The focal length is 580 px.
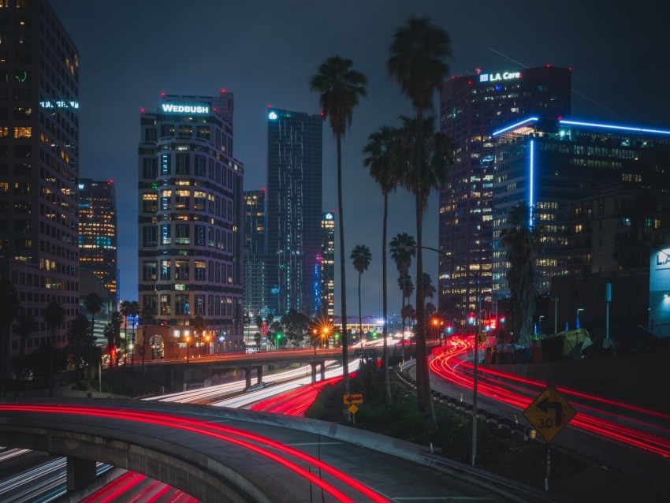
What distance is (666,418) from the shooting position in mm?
34000

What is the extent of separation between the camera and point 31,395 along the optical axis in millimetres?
69688

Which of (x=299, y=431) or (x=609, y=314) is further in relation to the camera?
(x=609, y=314)

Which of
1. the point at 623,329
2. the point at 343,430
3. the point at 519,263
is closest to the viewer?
the point at 343,430

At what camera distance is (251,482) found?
78.0ft

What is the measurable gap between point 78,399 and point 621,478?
4681 centimetres

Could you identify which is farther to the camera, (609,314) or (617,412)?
(609,314)

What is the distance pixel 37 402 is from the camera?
51.4m

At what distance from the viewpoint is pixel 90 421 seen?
4053 centimetres

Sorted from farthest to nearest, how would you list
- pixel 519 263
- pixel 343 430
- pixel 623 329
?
pixel 519 263
pixel 623 329
pixel 343 430

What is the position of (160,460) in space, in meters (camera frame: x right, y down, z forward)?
(-9.42, 11.29, 31.41)

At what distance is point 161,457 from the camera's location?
3125 centimetres

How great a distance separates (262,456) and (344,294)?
64.4 feet

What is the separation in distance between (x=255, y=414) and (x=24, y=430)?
15.5 m

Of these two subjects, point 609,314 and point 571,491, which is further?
point 609,314

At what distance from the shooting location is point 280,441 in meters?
33.6

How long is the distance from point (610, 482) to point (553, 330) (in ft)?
205

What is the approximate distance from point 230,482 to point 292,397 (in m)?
52.2

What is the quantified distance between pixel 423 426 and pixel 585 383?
67.9 feet

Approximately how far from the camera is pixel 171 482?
3059cm

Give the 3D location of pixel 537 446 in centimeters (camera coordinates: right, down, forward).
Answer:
(898, 866, 2584)

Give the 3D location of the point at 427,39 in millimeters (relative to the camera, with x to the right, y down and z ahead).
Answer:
(5649, -12909, 35500)

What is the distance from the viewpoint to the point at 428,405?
107 ft
